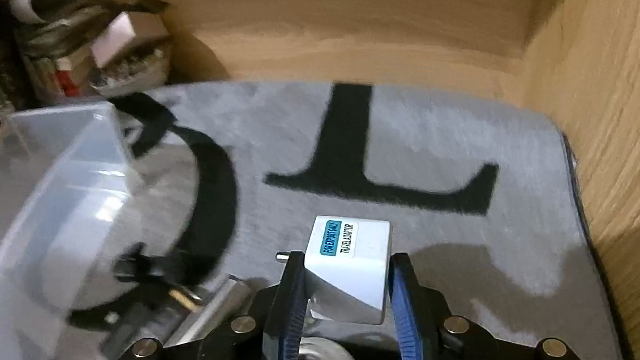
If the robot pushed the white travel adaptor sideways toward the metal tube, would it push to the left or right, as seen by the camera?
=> left
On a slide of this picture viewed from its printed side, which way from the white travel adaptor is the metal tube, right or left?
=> left
